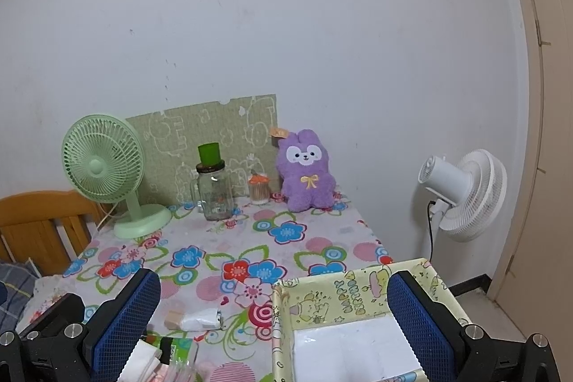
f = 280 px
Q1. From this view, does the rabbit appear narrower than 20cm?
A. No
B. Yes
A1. B. Yes

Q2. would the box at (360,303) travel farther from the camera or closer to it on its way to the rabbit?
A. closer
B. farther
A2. B. farther

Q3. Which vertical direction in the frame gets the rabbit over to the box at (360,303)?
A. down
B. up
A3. A. down

